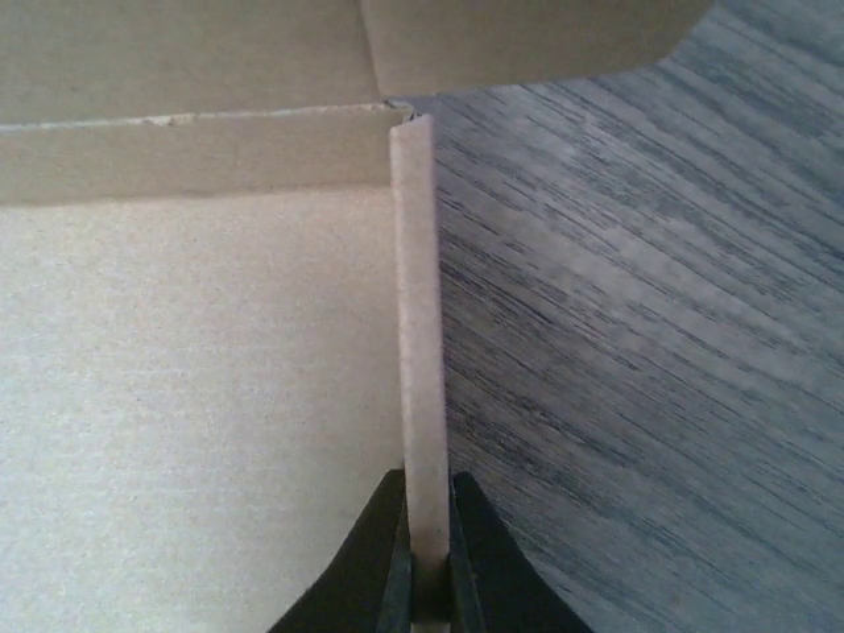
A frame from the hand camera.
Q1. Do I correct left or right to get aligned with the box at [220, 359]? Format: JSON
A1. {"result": "left"}

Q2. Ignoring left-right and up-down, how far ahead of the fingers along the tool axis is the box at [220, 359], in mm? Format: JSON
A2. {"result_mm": 14}

